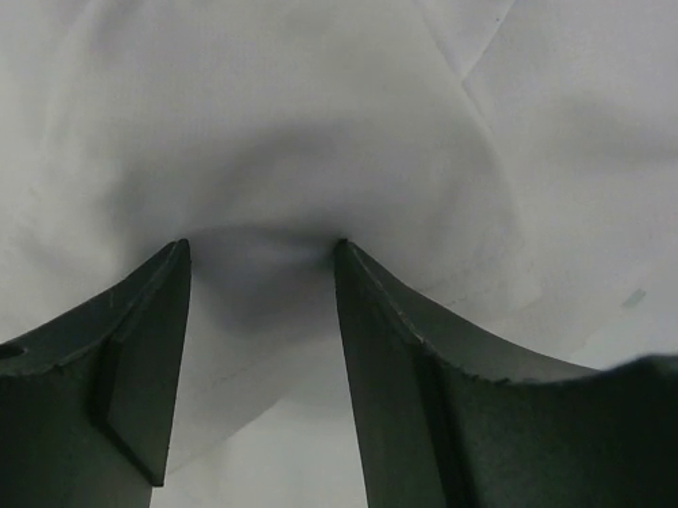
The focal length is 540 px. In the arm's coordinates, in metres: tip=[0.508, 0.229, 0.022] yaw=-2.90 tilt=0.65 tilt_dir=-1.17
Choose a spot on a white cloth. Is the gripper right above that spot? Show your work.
White cloth: at (94, 60)
Spot straight below the gripper: (262, 250)
Gap right in the image ≈ -0.044 m
Gap up in the image ≈ 0.053 m
Image right, in the arm's axes = (cos(yaw), sin(yaw)) = (cos(-2.90), sin(-2.90)) = (-0.971, -0.239)
Image up, in the arm's axes = (-sin(yaw), cos(yaw)) = (0.239, -0.971)
Move = gap right * image right + gap up * image up = -0.044 * (-0.971, -0.239) + 0.053 * (0.239, -0.971) = (0.055, -0.041) m
Goal = tip + move = (0.508, 0.229) + (0.055, -0.041) = (0.563, 0.188) m
Distance to move = sqrt(0.055^2 + (-0.041)^2) = 0.069 m
Lined up (within 0.02 m)? 0.069 >= 0.02, so no
